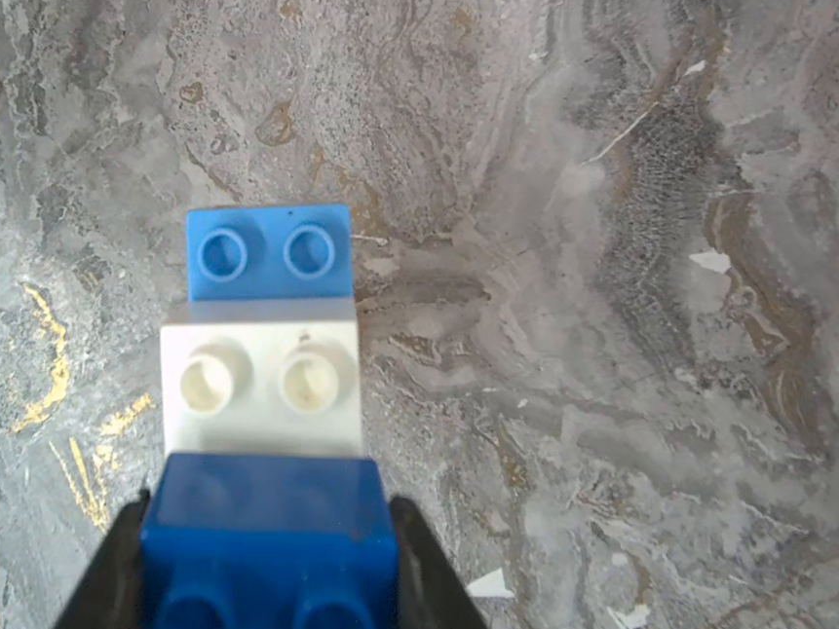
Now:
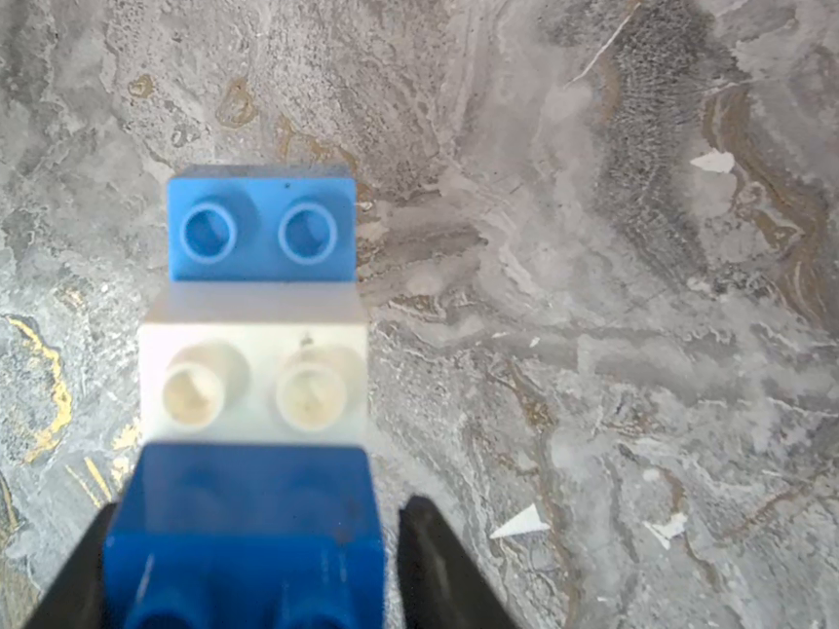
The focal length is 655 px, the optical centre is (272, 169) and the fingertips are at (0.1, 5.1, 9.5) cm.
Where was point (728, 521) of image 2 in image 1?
[690, 622]
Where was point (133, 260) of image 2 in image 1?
[154, 252]
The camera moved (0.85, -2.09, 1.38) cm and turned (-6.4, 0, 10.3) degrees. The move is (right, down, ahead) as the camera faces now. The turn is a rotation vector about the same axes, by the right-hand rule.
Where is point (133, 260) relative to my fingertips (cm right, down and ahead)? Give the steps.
Same point in image 1: (154, 252)
Lens distortion: small
With the camera's turn undone = (154, 252) rotated by (6.4, 0, -10.3) degrees = (165, 198)
Parallax in y = 198 - 260 = -62 px
Pixels from centre = 198 - 169 = 29 px
Depth = (focal length * move down - pixels from centre * move ahead) / parallax = (655 * (-2.09) - 29 * 1.38) / (-62) = (-1368.95 - 40.02) / (-62) = -1408.97 / (-62) = 22.7 cm
Right of the camera: about -4.8 cm
Down from the camera: about 3.0 cm
From the fingertips = (right, down, depth) - fingertips = (-4.8, 3.0, 22.7) - (0.1, 5.1, 9.5) = (-4.9, -2.1, 13.2) cm
Between the fingers? no
